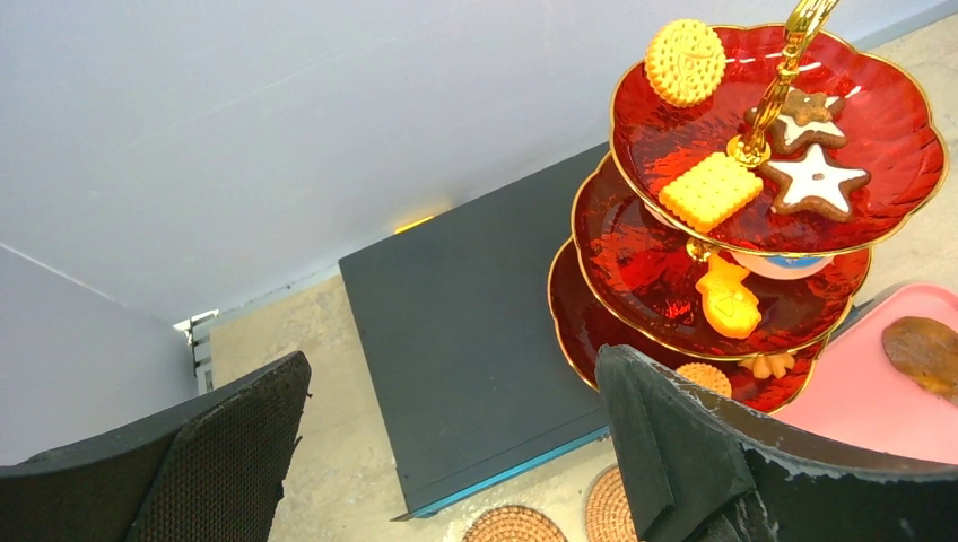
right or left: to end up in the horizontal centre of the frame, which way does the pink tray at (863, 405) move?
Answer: Left.
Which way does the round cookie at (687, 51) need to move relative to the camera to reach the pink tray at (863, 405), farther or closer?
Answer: Farther.
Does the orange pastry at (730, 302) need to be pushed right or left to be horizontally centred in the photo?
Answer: Left.
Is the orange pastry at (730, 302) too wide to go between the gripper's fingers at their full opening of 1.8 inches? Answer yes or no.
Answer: No.
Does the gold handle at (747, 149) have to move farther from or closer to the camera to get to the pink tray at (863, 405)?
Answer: Farther.
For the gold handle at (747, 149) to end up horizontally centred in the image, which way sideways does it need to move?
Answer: Left.
